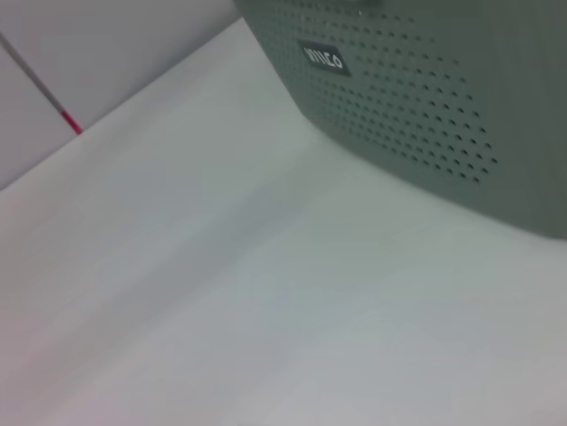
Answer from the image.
**I'd like the distance from the camera to point (18, 177).
[A] 27.6 centimeters [B] 84.1 centimeters [C] 48.2 centimeters**
B

**So how far away from us is point (279, 37) in this picture?
[A] 29.6 centimeters [B] 76.1 centimeters [C] 18.5 centimeters [D] 47.5 centimeters**
D

**Does point (83, 171) lie beyond 43 centimeters of the camera?
[A] No [B] Yes**
B

**depth check: point (364, 301) beyond point (35, 11)?
[A] Yes [B] No**
B

